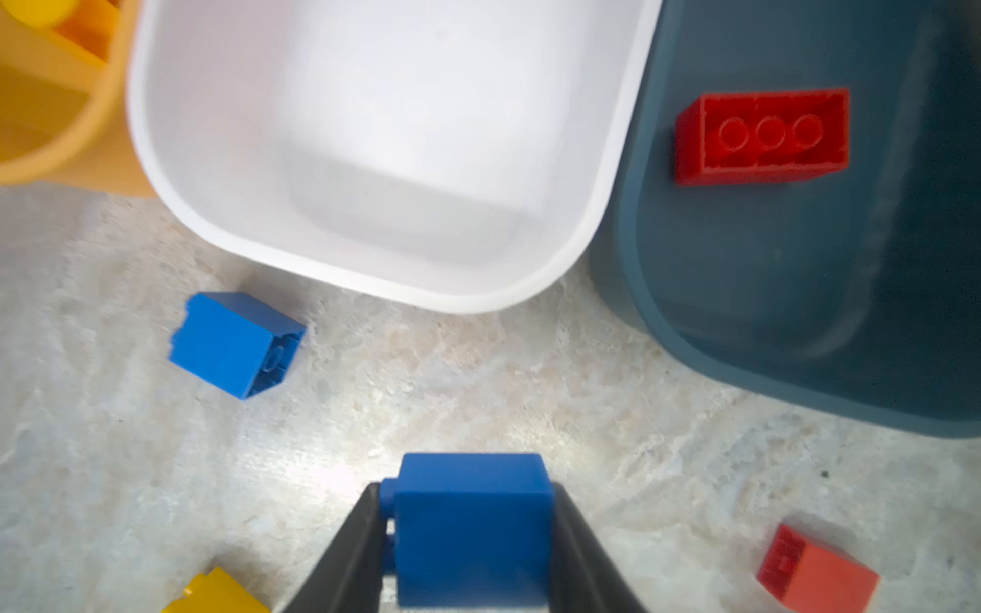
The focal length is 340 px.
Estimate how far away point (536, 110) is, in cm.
17.4
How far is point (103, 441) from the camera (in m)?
0.185
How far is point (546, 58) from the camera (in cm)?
17.2
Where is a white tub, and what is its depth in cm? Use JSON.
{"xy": [390, 145], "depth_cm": 17.6}
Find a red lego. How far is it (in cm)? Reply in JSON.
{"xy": [761, 137], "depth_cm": 15.5}
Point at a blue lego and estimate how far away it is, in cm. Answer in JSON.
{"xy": [236, 341], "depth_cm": 15.1}
